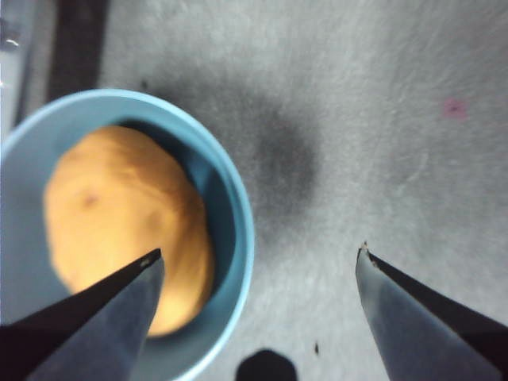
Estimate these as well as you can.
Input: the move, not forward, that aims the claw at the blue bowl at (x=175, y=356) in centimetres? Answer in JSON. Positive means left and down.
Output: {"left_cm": 3.5, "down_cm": 4.8}
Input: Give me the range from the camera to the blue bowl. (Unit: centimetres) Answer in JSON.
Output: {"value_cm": 15.1}
